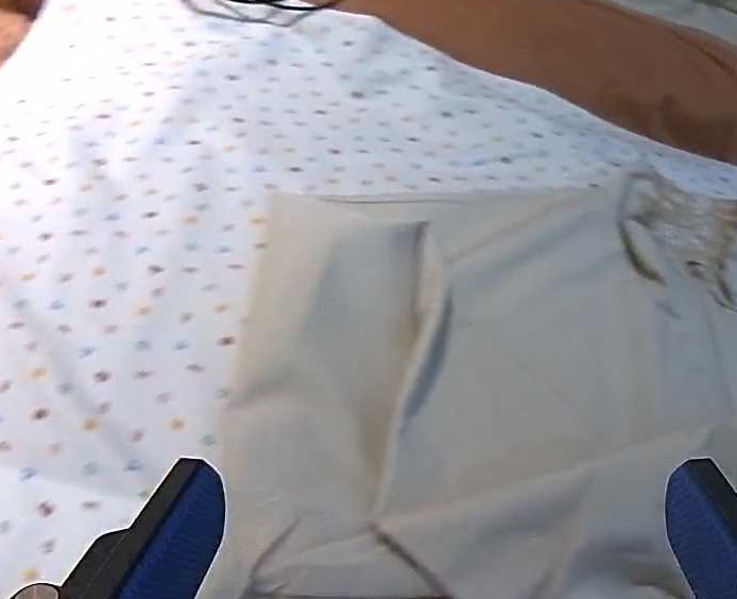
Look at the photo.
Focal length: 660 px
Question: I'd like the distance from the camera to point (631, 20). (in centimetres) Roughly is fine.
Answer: 68 cm

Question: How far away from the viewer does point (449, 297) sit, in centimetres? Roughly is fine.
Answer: 44 cm

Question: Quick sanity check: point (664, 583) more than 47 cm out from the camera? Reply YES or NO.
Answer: NO

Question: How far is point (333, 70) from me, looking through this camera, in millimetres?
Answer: 593 mm

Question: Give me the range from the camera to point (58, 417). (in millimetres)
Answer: 326 mm

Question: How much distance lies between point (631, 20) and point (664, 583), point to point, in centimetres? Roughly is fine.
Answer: 64 cm

